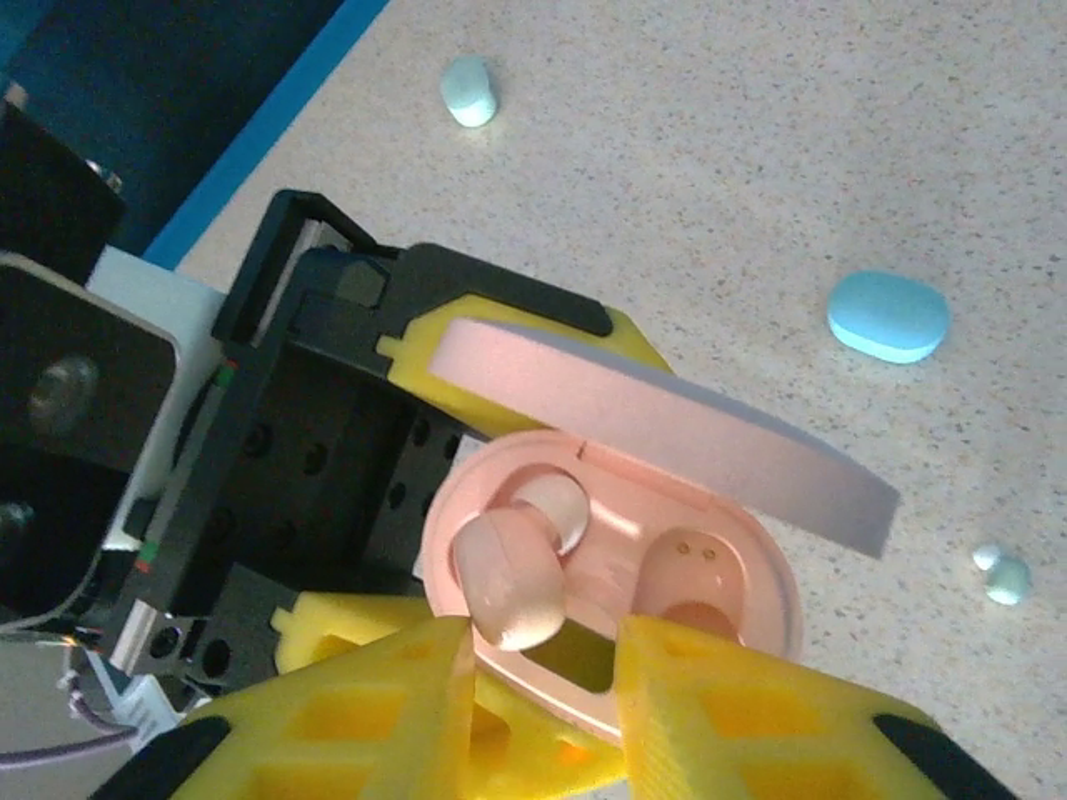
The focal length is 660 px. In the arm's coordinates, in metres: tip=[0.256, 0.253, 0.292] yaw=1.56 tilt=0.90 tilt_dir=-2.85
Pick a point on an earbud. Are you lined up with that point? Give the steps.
Earbud: pixel (510, 582)
Where the gripper would land if it went straight down: (545, 649)
Offset right in the image ≈ -0.002 m
Offset up in the image ≈ 0.008 m
Image right, in the arm's axes = (cos(yaw), sin(yaw)) = (cos(1.56), sin(1.56)) = (0.011, 1.000)
Image up, in the arm's axes = (-sin(yaw), cos(yaw)) = (-1.000, 0.011)
Move = offset right * image right + offset up * image up = -0.002 * (0.011, 1.000) + 0.008 * (-1.000, 0.011) = (-0.008, -0.002) m
New position = tip + move = (0.256, 0.253) + (-0.008, -0.002) = (0.248, 0.251) m
Length of the move = sqrt((-0.008)^2 + (-0.002)^2) = 0.008 m
Lined up (within 0.02 m)? 0.008 < 0.02, so yes
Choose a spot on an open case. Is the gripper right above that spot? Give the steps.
Open case: pixel (759, 575)
Where the gripper would land if it went straight down: (545, 649)
Offset right in the image ≈ 0.030 m
Offset up in the image ≈ 0.009 m
Image right, in the arm's axes = (cos(yaw), sin(yaw)) = (cos(1.56), sin(1.56)) = (0.011, 1.000)
Image up, in the arm's axes = (-sin(yaw), cos(yaw)) = (-1.000, 0.011)
Move = offset right * image right + offset up * image up = 0.030 * (0.011, 1.000) + 0.009 * (-1.000, 0.011) = (-0.009, 0.030) m
New position = tip + move = (0.256, 0.253) + (-0.009, 0.030) = (0.247, 0.283) m
Length of the move = sqrt((-0.009)^2 + 0.030^2) = 0.031 m
Lined up (within 0.02 m)? 0.031 >= 0.02, so no
